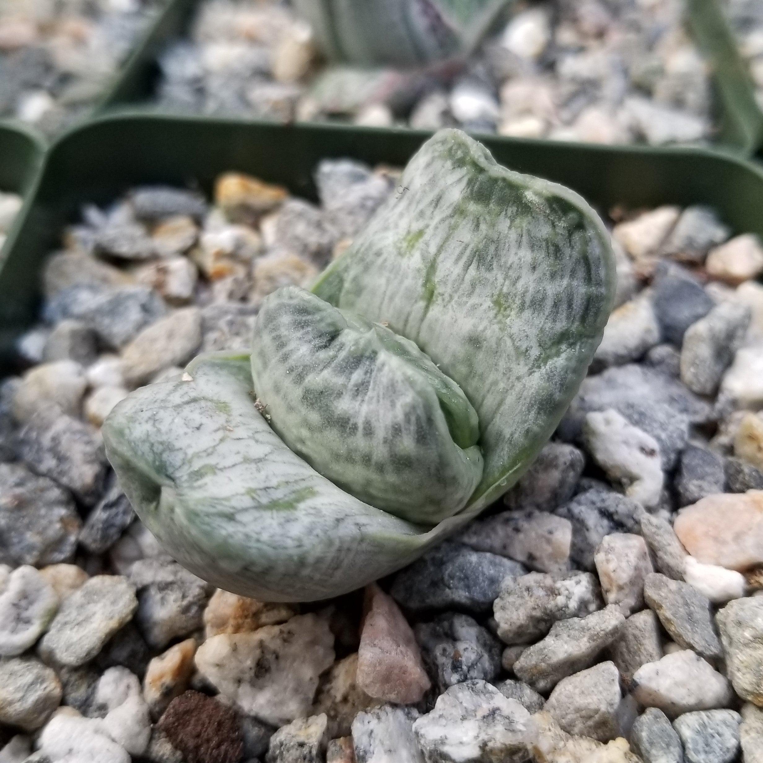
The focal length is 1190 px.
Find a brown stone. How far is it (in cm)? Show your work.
Pixel: (389, 653)
Edge pixels: (372, 584), (401, 704)
Apparent size = √((401 − 372)² + (704 − 584)²) = 123 px
Physical size ≈ 1.0 cm
Depth = focal length × physical size / apparent size = 1190 × 1.0 / 123 = 9.7 cm
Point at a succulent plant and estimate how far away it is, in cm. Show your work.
Pixel: (377, 385)
Edge pixels: (172, 553), (591, 210)
Apparent size = √((591 − 172)² + (553 − 210)²) = 541 px
Physical size ≈ 4.3 cm
Depth = focal length × physical size / apparent size = 1190 × 4.3 / 541 = 9.5 cm
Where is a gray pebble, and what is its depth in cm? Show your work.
Pixel: (638, 404)
Edge pixels: (575, 398), (709, 410)
Apparent size = √((709 − 575)² + (410 − 398)²) = 135 px
Physical size ≈ 1.3 cm
Depth = focal length × physical size / apparent size = 1190 × 1.3 / 135 = 11.5 cm
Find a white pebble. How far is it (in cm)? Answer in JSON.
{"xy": [715, 581], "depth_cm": 10.2}
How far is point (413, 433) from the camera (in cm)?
9.1
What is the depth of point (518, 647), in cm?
10.1
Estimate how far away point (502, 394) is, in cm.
9.8
